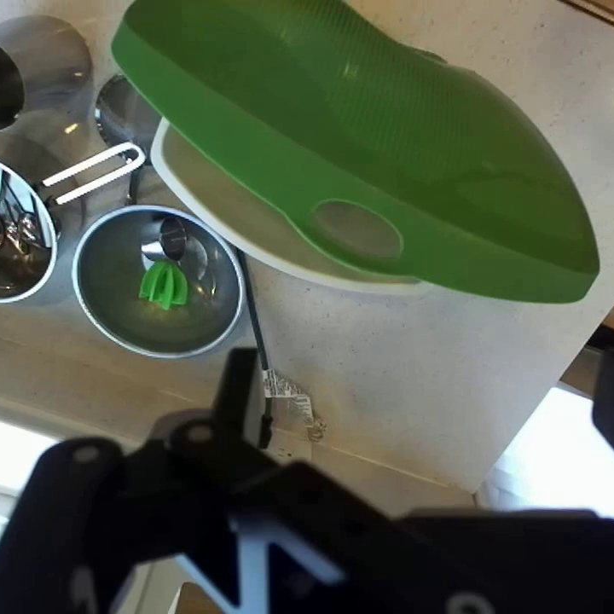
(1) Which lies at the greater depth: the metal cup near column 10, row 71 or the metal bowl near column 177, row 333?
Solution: the metal bowl
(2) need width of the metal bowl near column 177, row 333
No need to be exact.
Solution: around 0.19 m
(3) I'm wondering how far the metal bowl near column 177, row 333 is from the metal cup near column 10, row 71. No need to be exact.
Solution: around 0.35 m
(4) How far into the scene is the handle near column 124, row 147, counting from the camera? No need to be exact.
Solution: around 0.59 m
